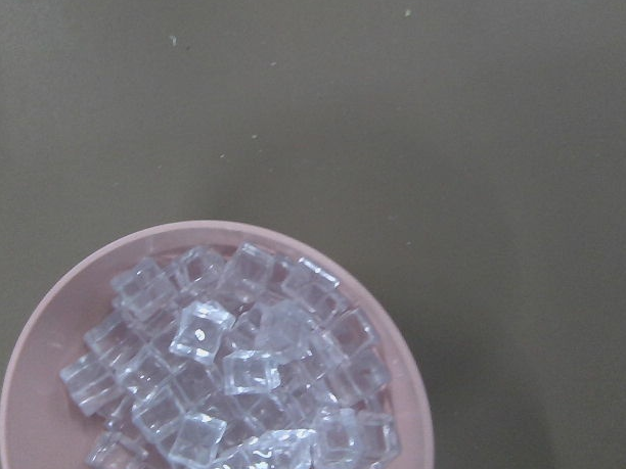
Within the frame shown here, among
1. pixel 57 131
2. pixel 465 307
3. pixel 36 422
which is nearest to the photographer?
pixel 36 422

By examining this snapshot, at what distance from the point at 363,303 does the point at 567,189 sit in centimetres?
16.4

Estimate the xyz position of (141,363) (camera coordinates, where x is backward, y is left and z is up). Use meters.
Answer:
(-0.256, 0.092, -0.069)

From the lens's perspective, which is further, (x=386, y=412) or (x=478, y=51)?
(x=478, y=51)

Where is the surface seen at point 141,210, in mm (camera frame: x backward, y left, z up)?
(-316, 114, 16)

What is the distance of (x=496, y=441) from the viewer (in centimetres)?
29.7

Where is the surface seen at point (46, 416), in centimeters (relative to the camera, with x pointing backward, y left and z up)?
(-24.1, 13.6, -9.3)

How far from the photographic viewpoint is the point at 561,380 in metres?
0.29

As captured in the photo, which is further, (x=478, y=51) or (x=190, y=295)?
(x=478, y=51)

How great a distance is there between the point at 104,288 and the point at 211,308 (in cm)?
5.4

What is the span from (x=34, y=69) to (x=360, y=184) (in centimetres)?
23.5

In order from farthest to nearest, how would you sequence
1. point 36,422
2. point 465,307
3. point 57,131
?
point 57,131 > point 465,307 > point 36,422

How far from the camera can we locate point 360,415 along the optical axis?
0.25 m

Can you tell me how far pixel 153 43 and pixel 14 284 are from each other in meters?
0.19

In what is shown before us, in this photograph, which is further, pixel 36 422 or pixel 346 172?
pixel 346 172

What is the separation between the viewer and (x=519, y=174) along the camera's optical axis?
29.8 cm

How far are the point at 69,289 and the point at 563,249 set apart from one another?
279 millimetres

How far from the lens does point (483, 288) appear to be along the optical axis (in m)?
0.30

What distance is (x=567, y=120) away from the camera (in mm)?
296

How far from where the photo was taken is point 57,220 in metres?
0.32

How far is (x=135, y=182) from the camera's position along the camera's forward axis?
0.32m

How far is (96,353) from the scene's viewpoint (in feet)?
0.83

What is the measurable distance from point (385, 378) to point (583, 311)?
13.9 cm
